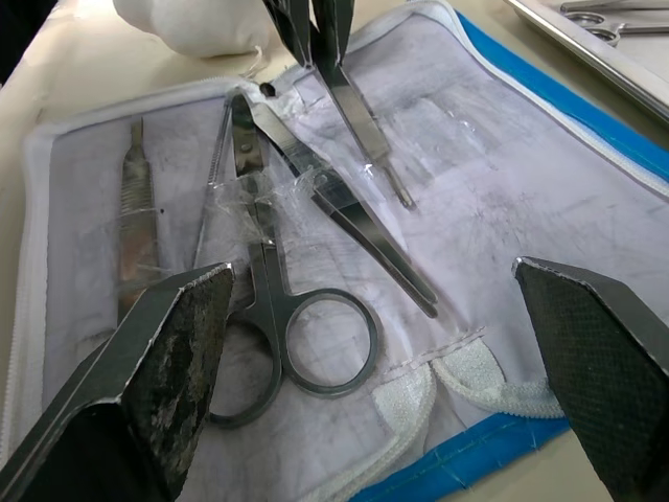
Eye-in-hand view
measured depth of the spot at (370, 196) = 122mm
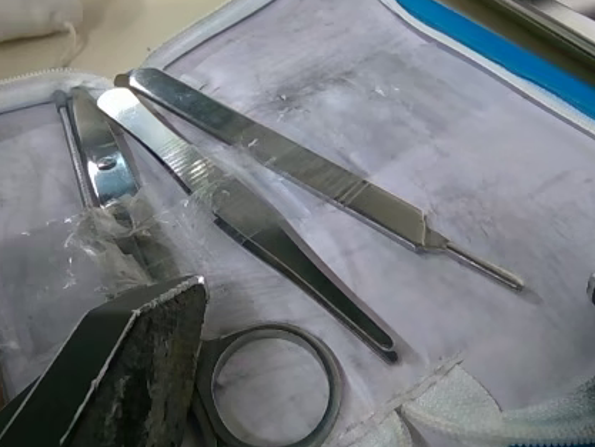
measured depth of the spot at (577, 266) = 103mm
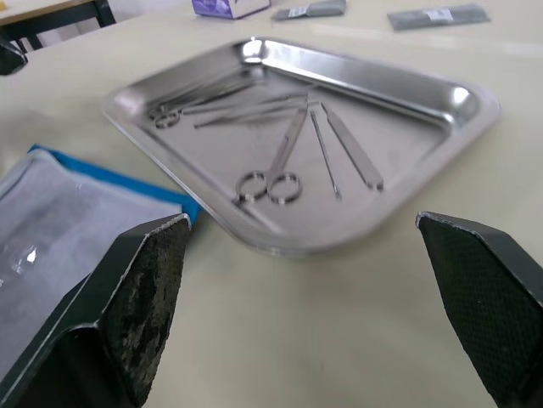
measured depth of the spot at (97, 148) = 309mm
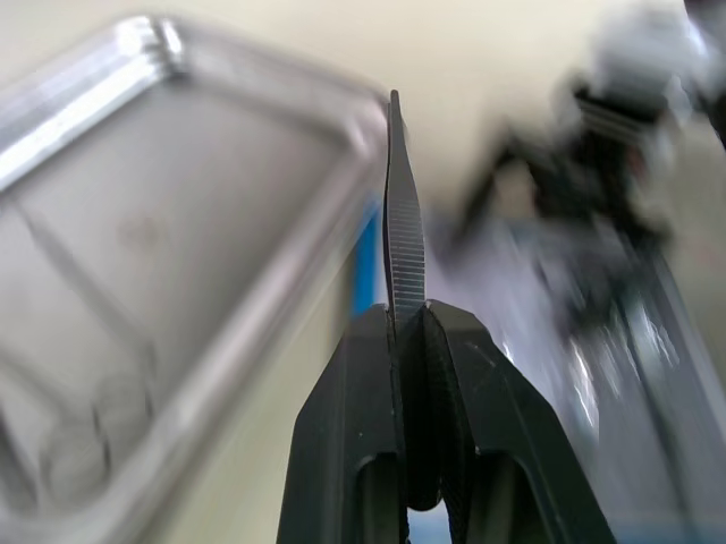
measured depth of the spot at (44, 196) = 234mm
